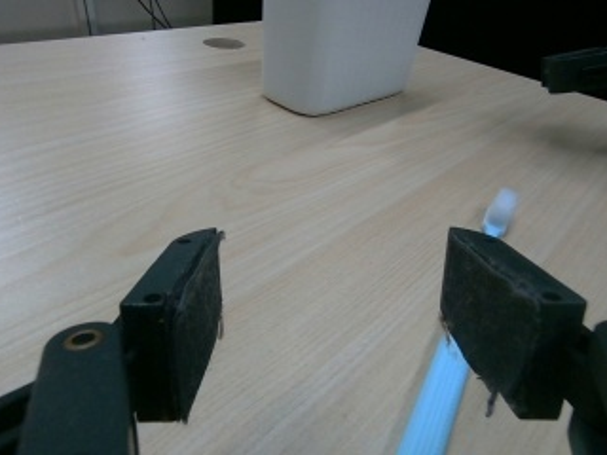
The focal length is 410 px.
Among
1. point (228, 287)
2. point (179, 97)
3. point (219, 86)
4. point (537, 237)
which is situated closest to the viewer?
point (228, 287)

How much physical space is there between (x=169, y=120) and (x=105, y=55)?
0.16m

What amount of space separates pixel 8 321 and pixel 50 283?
21mm

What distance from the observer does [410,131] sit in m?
0.34

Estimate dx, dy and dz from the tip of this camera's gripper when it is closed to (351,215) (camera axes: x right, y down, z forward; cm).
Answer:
(1.7, -1.4, 11.3)

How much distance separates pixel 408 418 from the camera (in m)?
0.14

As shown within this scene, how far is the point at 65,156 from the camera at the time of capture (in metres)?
0.24

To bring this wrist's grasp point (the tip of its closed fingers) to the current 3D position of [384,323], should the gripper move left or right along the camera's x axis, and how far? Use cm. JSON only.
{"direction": "right", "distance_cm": 2.4}

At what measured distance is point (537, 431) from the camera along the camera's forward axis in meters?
0.14

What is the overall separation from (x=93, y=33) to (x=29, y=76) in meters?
1.39

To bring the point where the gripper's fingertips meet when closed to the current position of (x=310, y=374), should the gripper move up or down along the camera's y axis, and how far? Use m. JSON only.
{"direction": "down", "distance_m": 0.044}

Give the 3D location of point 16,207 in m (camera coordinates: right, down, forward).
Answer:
(-0.137, -0.010, 0.195)

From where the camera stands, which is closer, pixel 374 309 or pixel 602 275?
pixel 374 309

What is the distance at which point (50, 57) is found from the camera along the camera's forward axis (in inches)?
14.49

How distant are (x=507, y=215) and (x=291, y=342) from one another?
0.505 ft

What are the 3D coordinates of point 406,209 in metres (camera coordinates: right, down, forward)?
(0.060, -0.010, 0.238)

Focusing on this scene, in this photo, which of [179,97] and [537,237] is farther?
[179,97]

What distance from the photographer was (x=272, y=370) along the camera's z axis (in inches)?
5.60

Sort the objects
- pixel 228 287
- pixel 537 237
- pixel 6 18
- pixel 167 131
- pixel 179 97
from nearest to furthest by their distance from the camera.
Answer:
pixel 228 287
pixel 537 237
pixel 167 131
pixel 179 97
pixel 6 18

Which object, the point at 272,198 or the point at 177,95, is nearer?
the point at 272,198

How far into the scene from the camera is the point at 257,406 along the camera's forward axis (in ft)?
0.43

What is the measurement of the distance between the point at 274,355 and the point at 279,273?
0.141ft

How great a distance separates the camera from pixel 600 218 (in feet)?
0.85

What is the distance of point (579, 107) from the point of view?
0.45 m

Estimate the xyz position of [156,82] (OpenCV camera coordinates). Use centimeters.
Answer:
(-12.7, -12.5, 35.4)

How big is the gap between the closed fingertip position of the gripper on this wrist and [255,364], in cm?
5.6
